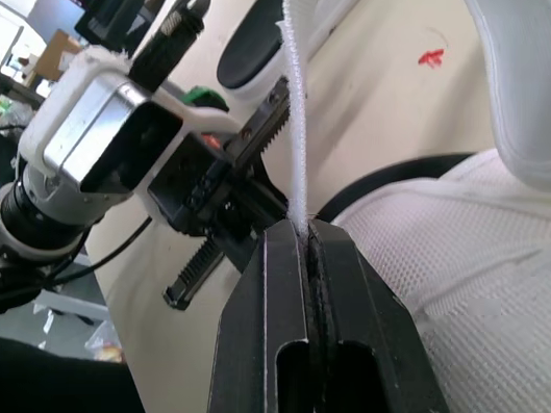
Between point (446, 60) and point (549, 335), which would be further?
point (446, 60)

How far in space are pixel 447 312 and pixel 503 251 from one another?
0.064 ft

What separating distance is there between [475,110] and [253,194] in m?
0.104

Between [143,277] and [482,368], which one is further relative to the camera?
[143,277]

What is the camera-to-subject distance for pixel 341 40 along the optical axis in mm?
273

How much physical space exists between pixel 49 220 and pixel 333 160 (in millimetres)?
188

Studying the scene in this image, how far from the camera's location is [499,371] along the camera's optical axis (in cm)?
7.1

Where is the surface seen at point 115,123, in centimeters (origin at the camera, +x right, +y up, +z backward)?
(-5.6, 2.9, -14.1)

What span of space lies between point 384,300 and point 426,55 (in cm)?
18.2

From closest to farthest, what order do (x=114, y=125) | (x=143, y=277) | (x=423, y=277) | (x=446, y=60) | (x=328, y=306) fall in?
(x=328, y=306), (x=423, y=277), (x=114, y=125), (x=446, y=60), (x=143, y=277)

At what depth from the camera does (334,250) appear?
0.264 feet

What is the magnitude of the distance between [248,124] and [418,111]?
86 mm

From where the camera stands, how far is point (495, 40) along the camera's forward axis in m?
0.086

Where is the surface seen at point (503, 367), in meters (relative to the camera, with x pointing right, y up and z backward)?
(0.040, -0.028, -0.071)

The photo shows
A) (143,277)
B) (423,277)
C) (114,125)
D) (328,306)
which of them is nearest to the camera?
(328,306)

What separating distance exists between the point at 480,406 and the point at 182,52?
0.156 m

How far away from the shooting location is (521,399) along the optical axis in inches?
2.64

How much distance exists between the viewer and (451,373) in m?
0.075

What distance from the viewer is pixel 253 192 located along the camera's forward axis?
17.3 centimetres

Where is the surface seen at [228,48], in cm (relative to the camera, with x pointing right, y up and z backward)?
(-4.1, 13.9, -35.3)

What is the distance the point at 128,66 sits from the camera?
153mm

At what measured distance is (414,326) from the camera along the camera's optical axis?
65mm

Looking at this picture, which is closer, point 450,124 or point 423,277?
point 423,277
